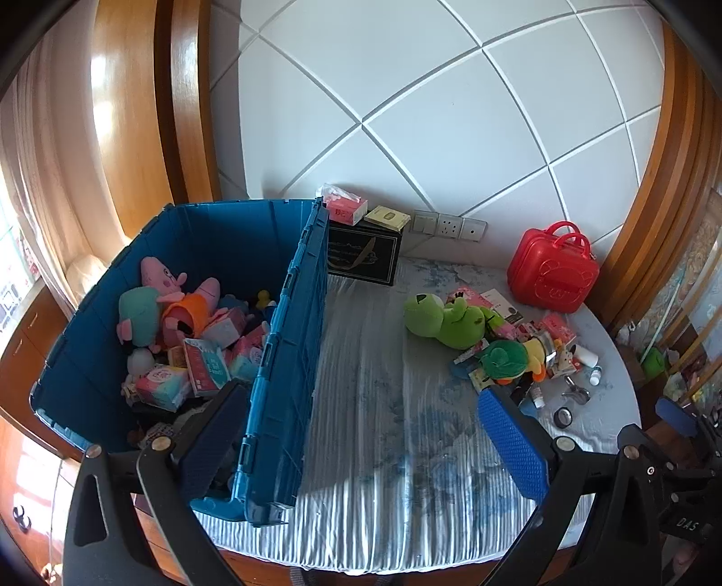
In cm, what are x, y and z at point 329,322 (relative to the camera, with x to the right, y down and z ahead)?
(-8.0, 4.3, 71.1)

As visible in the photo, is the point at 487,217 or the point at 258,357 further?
the point at 487,217

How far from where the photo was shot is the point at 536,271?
71.1cm

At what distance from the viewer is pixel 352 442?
0.498m

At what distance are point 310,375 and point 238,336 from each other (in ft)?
0.570

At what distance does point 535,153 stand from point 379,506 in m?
1.009

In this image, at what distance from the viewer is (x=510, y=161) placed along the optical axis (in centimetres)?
67.4

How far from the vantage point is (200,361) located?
40.2 cm

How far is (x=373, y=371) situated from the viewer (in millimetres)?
618

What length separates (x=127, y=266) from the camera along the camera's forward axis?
0.407 m

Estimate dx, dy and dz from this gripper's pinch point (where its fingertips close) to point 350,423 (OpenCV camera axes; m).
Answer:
(-0.019, 0.206, 0.396)

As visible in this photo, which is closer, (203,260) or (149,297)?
(149,297)

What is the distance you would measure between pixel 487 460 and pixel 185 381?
1.967 feet

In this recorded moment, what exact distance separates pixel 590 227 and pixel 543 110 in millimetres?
511

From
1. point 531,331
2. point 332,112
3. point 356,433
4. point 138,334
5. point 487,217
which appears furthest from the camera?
point 487,217

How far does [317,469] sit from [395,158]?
80.5cm

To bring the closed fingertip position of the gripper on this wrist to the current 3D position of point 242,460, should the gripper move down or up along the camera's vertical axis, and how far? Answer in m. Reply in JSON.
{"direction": "down", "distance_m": 0.099}

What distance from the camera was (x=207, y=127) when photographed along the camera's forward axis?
1.860ft

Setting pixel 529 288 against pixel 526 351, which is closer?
pixel 526 351

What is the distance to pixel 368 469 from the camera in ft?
1.515

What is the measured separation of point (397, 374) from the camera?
61.6 centimetres

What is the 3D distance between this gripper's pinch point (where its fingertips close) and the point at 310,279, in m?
0.292

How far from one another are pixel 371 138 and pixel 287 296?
582 mm

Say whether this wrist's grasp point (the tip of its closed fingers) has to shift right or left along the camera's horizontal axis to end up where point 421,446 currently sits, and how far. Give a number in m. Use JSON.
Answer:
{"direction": "right", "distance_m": 0.124}

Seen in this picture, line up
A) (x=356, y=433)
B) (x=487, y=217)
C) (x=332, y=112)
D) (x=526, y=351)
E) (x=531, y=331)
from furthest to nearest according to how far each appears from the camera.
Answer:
(x=487, y=217)
(x=531, y=331)
(x=332, y=112)
(x=526, y=351)
(x=356, y=433)

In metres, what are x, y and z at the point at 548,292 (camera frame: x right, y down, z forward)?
(0.606, -0.042, 0.742)

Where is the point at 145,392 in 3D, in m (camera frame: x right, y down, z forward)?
(-0.347, 0.141, 0.330)
